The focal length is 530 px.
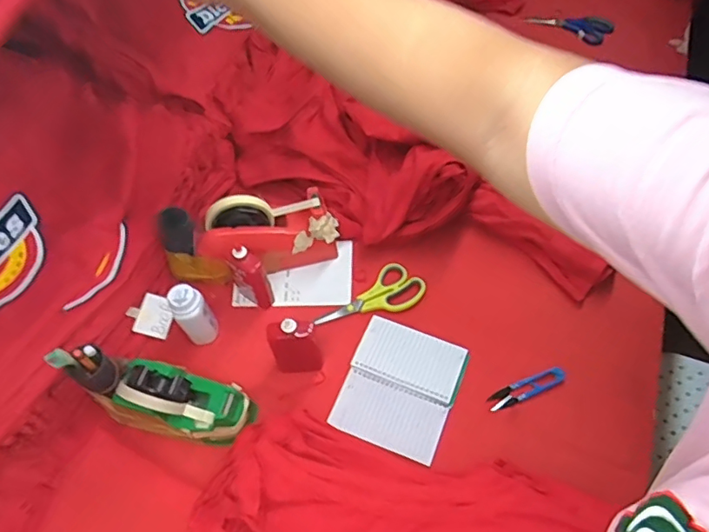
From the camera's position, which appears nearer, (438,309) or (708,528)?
(708,528)

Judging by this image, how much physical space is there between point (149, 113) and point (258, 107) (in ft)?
0.67

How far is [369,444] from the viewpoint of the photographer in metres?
0.63

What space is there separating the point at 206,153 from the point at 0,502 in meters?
0.48

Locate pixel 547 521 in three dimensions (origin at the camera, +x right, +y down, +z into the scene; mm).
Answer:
(199, 262, 532)

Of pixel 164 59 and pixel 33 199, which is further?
pixel 164 59

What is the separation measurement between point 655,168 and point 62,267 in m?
0.67

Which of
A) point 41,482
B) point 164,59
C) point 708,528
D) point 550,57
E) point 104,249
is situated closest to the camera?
point 708,528

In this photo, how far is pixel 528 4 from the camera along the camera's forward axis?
3.485 ft

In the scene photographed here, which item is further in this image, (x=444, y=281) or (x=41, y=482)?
(x=444, y=281)

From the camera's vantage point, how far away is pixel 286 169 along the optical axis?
0.83m

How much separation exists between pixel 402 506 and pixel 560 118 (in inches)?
17.18

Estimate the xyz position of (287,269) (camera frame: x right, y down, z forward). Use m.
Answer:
(-0.097, 0.004, 0.769)

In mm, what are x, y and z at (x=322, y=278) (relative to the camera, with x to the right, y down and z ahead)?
(-45, 18, 761)

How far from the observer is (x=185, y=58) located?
32.13 inches

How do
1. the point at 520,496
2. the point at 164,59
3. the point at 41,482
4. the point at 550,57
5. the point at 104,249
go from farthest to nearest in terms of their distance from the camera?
the point at 164,59 → the point at 104,249 → the point at 41,482 → the point at 520,496 → the point at 550,57

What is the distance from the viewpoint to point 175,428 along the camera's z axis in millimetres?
624

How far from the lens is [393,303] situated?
0.73 m

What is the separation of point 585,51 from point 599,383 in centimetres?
71.5

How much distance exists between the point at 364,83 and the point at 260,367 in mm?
444

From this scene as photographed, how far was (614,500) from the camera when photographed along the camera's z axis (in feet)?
1.93

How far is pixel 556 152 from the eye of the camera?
0.934 feet

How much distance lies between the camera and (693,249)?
234 millimetres
